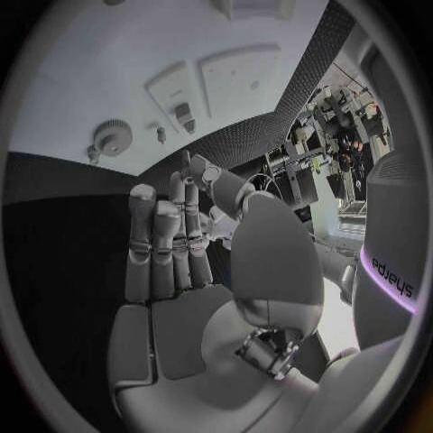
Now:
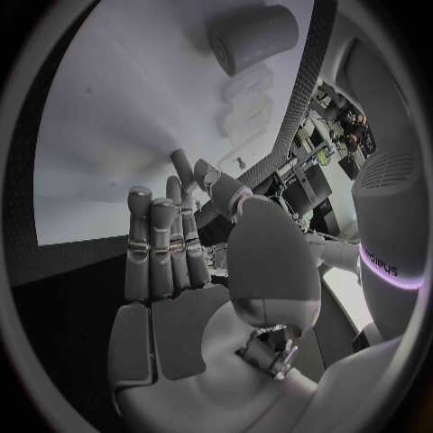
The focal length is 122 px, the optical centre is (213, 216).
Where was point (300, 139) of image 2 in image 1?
[297, 138]
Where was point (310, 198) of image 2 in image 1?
[296, 198]
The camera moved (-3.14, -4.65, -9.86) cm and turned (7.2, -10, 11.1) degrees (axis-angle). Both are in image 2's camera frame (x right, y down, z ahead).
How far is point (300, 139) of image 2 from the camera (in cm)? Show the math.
Same point in image 1: (297, 138)
Lens distortion: too large to triangulate
Depth ≈ 103.1 cm
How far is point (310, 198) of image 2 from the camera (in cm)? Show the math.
Same point in image 1: (296, 198)
Lens distortion: too large to triangulate
Depth ≈ 98.7 cm
